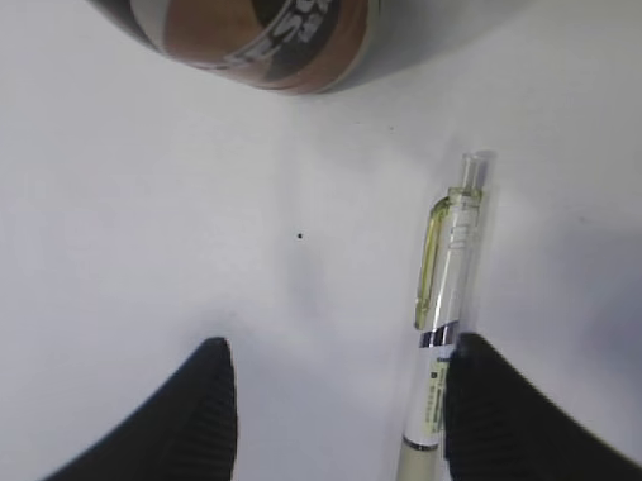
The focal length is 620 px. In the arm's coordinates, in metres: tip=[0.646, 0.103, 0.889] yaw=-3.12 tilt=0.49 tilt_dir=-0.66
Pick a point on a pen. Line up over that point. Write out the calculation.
Pen: pixel (451, 234)
Going straight down, the gripper lands at: (433, 268)
Gap right in the image ≈ 0.005 m
Gap up in the image ≈ 0.011 m
Image right, in the arm's axes = (cos(yaw), sin(yaw)) = (cos(-3.12), sin(-3.12)) = (-1.000, -0.022)
Image up, in the arm's axes = (-sin(yaw), cos(yaw)) = (0.022, -1.000)
Move = gap right * image right + gap up * image up = 0.005 * (-1.000, -0.022) + 0.011 * (0.022, -1.000) = (-0.005, -0.011) m
Goal = tip + move = (0.646, 0.103) + (-0.005, -0.011) = (0.641, 0.092) m
Distance to move = sqrt((-0.005)^2 + (-0.011)^2) = 0.012 m
Lined up to begin with (within 0.02 m)? 0.012 < 0.02, so yes
